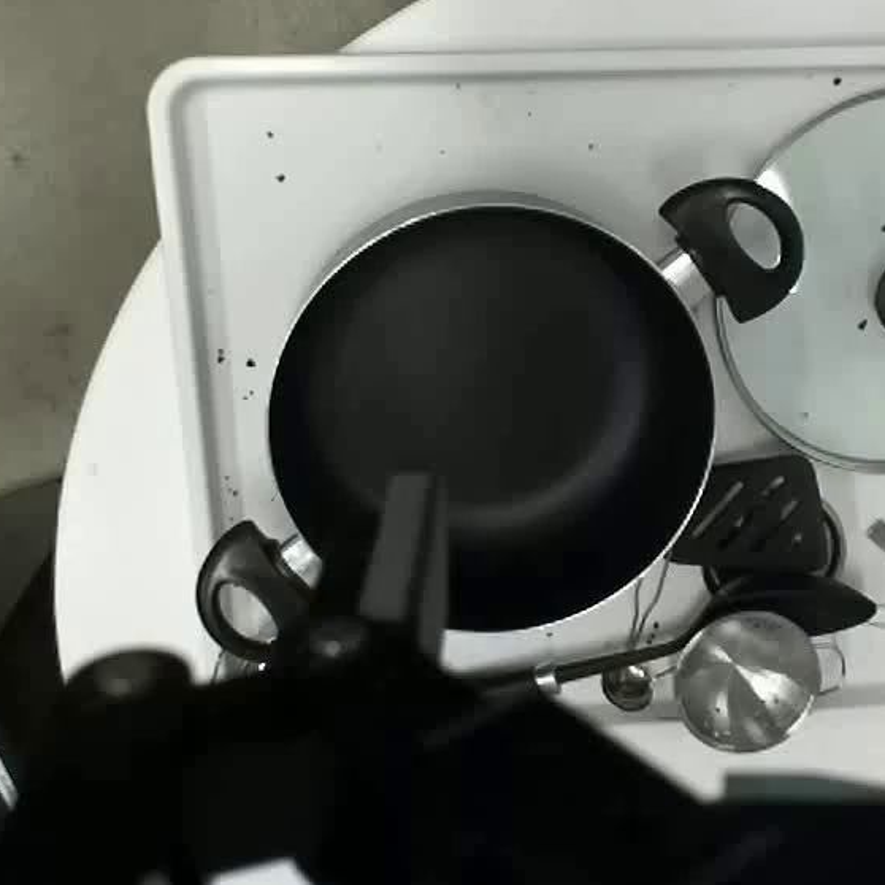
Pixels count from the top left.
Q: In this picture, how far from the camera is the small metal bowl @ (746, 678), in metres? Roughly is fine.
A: about 0.77 m
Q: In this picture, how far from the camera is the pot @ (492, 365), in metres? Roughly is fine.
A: about 0.73 m
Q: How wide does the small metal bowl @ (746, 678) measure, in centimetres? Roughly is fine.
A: about 10 cm
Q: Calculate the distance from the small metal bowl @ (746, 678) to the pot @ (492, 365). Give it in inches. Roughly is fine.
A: about 11 in
